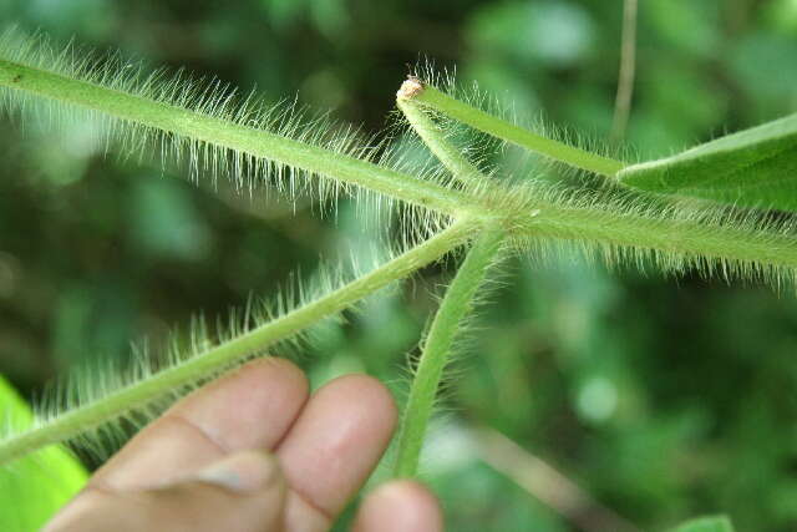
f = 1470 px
Along the depth axis, the surface at (234, 440) lies beyond the thin stem segment located at (442, 349) by 5 cm.
The distance from the camera to the branching stem located at (514, 133) comes out to 27 cm.
distance from the thin stem segment located at (442, 349) to the branching stem located at (514, 133) is roughly 4 cm
